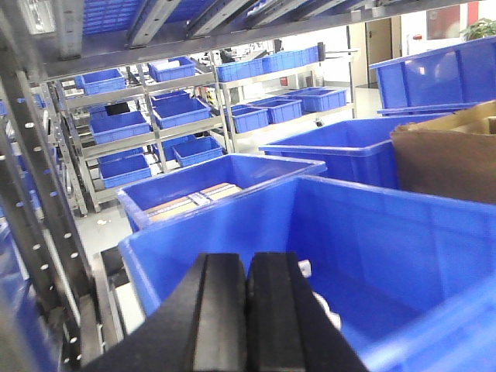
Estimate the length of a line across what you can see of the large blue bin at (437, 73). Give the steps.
Real span ≈ 15.9 cm
Edge pixels: (432, 50), (445, 104)
Apparent span = √((445 - 432)² + (104 - 50)²) = 56 px
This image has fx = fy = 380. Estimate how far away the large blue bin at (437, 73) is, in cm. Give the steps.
Depth = focal length × real span / apparent span = 380 × 15.9 / 56 = 107.9 cm
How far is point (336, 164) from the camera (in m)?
0.85
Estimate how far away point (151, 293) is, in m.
0.40
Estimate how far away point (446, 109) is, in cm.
110.9
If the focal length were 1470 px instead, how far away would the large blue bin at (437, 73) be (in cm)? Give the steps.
Depth = focal length × real span / apparent span = 1470 × 15.9 / 56 = 417.4 cm
